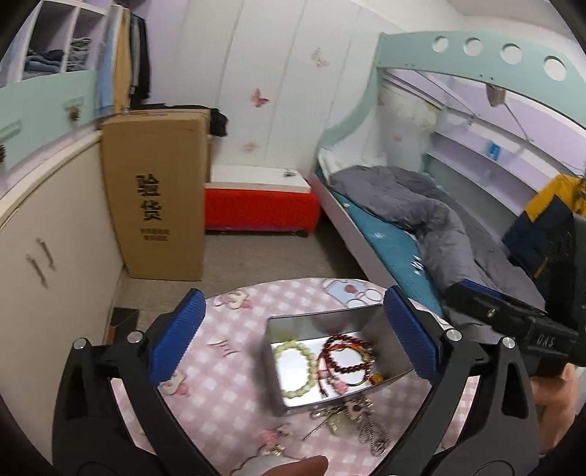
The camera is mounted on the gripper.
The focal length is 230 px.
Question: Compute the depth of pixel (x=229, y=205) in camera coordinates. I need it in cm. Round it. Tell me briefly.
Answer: In camera coordinates, pixel (x=229, y=205) has a depth of 132 centimeters.

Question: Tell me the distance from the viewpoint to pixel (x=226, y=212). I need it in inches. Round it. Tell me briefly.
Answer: Seen from the camera, pixel (x=226, y=212) lies at a depth of 53 inches.

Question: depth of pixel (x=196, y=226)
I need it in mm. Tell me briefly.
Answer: The z-distance from the camera to pixel (x=196, y=226) is 958 millimeters.

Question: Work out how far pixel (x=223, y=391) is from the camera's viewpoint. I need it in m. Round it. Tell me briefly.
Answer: The camera is separated from pixel (x=223, y=391) by 0.18 meters.

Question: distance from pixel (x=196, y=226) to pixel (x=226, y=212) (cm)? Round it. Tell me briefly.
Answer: In the real scene, pixel (x=196, y=226) and pixel (x=226, y=212) are separated by 39 centimeters, point to point.

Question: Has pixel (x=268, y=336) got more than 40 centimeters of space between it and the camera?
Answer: No.

